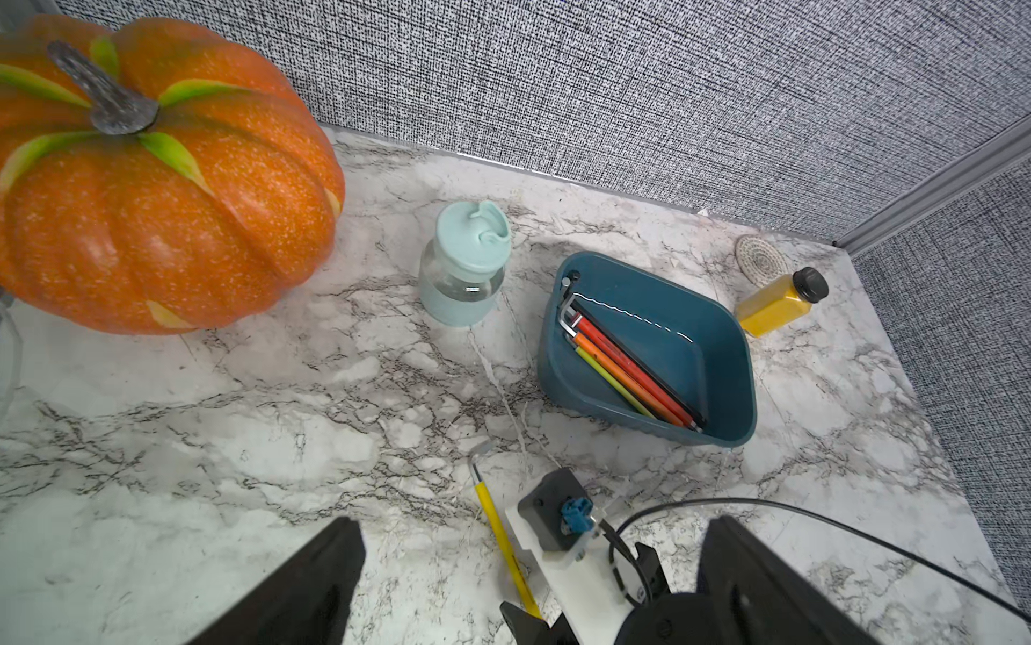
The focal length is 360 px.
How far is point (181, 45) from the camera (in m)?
0.24
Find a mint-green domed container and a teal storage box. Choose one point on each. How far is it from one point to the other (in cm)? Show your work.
Mint-green domed container: pixel (467, 251), depth ≈ 29.2 cm
Teal storage box: pixel (674, 328), depth ≈ 46.6 cm
Offset in the image plane ≈ 24.6 cm
Depth offset = 46.6 - 29.2 = 17.4 cm
Total distance = √(offset in the image plane² + depth offset²) = √(24.6² + 17.4²) = 30.1 cm
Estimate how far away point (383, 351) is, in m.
0.34
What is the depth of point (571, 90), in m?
0.45
